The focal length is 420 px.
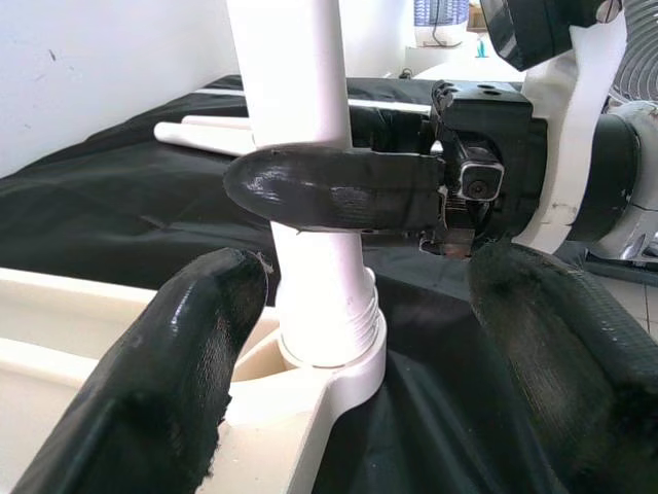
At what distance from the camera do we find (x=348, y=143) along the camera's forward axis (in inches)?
5.47

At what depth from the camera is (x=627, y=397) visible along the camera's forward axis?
0.184 feet

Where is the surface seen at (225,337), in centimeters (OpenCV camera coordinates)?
(-2.0, 1.7, 7.6)

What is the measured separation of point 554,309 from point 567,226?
7.1cm

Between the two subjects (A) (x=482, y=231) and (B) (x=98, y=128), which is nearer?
(A) (x=482, y=231)

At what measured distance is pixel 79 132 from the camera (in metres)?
0.588

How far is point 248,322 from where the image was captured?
0.090 meters

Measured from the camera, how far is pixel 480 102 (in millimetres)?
120

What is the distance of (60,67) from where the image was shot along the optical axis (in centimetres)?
54.9

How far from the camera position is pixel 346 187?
0.113 metres

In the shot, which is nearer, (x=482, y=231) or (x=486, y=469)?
(x=482, y=231)

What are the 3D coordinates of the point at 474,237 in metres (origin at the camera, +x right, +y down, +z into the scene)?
(0.045, -0.003, 0.131)

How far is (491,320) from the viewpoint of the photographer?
92 mm

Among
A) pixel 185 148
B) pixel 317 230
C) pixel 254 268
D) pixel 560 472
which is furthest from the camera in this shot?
pixel 185 148

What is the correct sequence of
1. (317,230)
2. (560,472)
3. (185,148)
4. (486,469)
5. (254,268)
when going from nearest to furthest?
(560,472), (254,268), (317,230), (486,469), (185,148)

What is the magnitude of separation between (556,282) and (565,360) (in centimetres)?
1.4

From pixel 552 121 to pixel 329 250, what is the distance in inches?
3.44

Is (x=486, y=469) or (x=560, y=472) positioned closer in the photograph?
(x=560, y=472)

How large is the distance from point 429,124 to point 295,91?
5.2cm

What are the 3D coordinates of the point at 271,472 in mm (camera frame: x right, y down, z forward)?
(-26, 96, 174)

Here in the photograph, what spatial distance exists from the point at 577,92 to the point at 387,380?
0.574ft

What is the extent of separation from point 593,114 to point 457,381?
0.164 metres

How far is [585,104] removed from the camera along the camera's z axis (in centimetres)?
11.3
